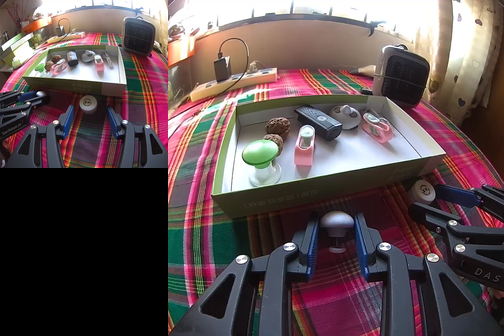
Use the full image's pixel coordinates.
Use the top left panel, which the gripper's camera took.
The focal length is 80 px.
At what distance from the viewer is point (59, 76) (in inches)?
7.63

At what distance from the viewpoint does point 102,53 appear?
0.224m

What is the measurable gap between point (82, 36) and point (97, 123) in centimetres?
45.0

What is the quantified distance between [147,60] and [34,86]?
1.161 ft

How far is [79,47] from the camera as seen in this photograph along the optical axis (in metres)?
0.228

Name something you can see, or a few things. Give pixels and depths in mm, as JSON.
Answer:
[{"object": "white round cap", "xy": [88, 104], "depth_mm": 115}, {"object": "grey heater", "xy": [138, 36], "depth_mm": 172}, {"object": "charger", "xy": [60, 31], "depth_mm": 407}]

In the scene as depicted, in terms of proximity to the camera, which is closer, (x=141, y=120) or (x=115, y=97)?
(x=141, y=120)

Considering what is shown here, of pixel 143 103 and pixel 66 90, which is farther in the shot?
pixel 66 90

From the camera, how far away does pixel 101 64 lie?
16.9cm

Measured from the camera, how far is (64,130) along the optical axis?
7.0 centimetres

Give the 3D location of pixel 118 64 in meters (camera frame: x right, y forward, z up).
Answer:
(0.089, 0.191, 0.052)

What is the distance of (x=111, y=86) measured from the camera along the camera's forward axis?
0.386 ft

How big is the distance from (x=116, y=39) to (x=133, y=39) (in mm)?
180

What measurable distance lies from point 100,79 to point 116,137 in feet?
0.398

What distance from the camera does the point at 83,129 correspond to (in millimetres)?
108

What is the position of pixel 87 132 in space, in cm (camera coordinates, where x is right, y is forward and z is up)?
(0.5, 10.3, -7.2)

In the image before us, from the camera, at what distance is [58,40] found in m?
0.435

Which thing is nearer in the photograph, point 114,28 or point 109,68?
point 109,68
